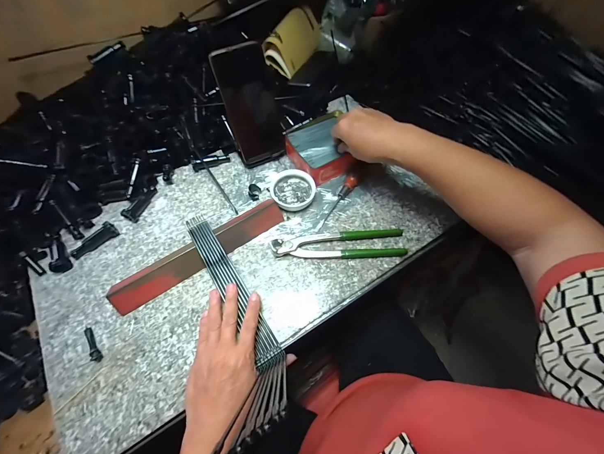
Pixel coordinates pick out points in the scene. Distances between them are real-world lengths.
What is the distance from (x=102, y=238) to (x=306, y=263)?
31.3 centimetres

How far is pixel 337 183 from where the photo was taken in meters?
0.481

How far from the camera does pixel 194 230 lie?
1.268 ft

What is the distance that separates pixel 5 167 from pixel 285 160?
421 mm

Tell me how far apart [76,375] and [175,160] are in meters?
0.349

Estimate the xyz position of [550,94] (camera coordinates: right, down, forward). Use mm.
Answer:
(417, -222, 448)

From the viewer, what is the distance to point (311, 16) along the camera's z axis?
0.609 meters

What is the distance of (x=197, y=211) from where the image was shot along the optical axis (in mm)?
448

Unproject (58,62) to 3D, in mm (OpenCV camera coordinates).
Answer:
(-423, -285, 465)

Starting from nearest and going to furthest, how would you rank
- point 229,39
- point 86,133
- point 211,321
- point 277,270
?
point 211,321
point 277,270
point 86,133
point 229,39

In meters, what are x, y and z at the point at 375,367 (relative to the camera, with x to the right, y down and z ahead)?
(0.133, 0.255, 0.488)

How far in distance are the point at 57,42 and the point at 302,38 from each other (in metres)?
0.436

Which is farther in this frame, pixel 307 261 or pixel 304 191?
pixel 304 191

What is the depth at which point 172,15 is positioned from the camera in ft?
1.682

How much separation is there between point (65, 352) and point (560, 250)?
590 mm

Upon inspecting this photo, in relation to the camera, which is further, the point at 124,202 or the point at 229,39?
the point at 229,39

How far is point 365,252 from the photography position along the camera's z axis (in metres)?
0.405

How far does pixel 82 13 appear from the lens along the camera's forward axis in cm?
44.1

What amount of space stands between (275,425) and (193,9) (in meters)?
0.765

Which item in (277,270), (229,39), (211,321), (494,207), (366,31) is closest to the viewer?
(494,207)

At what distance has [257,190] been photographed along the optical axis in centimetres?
45.5

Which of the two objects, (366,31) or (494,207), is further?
(366,31)

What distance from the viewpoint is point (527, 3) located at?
1.611ft
